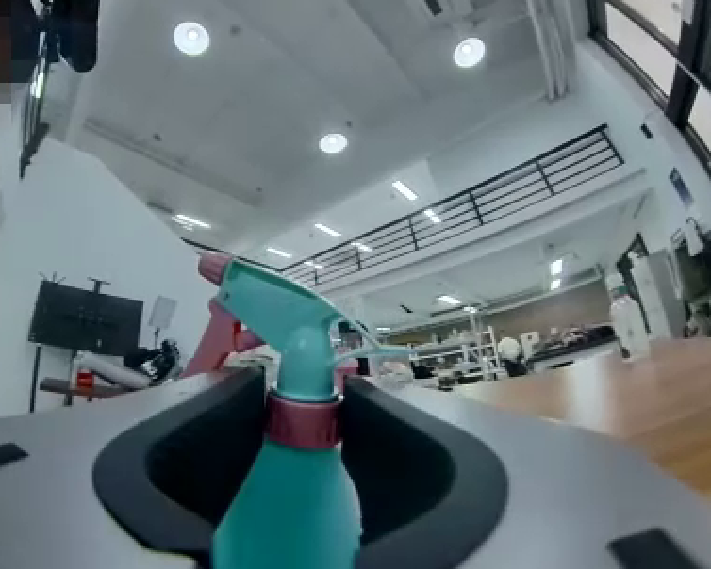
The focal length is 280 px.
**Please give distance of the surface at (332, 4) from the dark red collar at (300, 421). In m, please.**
4.19 m

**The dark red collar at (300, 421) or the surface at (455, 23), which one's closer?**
the dark red collar at (300, 421)

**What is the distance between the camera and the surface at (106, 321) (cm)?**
225 cm

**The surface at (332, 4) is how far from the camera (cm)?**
248 cm

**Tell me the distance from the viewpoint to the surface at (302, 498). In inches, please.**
4 in

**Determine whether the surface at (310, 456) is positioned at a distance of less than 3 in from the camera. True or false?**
false

